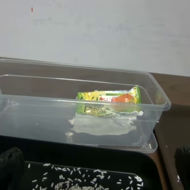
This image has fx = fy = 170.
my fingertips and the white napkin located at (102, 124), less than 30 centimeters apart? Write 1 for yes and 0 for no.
1
